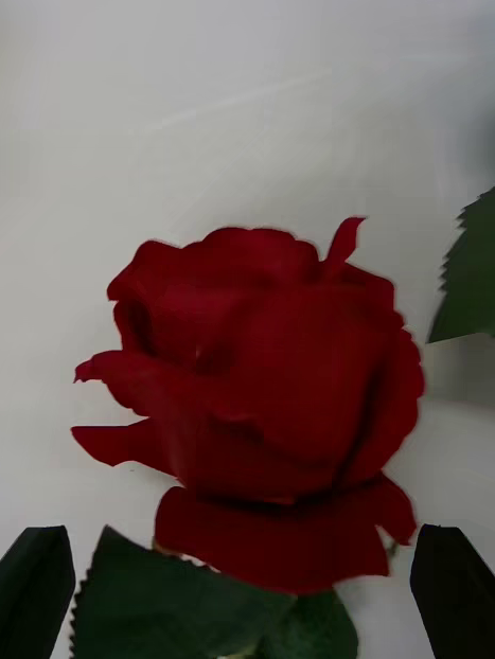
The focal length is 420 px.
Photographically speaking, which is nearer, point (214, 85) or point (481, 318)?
point (481, 318)

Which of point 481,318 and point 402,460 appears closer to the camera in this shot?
point 481,318

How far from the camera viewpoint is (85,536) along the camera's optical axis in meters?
0.14

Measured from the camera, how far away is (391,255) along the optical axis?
133mm

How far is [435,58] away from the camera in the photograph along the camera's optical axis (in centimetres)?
13.4

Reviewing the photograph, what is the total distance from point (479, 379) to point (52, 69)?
18.2 centimetres

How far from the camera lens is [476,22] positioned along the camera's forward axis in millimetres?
133

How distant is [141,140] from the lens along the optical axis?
14.5 cm

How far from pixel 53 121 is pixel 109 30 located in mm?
38

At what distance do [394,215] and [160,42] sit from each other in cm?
10.2

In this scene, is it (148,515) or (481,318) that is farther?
(148,515)

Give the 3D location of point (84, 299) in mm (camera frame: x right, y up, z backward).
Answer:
(-57, 11, -145)

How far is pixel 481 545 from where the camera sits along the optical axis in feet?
0.41

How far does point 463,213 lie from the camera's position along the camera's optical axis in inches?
5.19

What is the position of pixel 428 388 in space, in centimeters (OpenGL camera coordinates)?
(5.7, -1.8, -13.0)

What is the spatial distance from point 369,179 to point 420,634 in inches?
5.71

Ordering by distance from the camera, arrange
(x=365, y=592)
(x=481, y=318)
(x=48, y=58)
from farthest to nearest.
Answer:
(x=48, y=58), (x=365, y=592), (x=481, y=318)

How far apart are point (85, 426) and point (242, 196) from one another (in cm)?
9.5

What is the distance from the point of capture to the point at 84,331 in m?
0.14

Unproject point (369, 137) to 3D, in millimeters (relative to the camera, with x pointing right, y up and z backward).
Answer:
(40, 63, -136)

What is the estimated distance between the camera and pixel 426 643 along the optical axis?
0.13m

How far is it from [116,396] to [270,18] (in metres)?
0.14

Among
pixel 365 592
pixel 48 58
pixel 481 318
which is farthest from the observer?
pixel 48 58
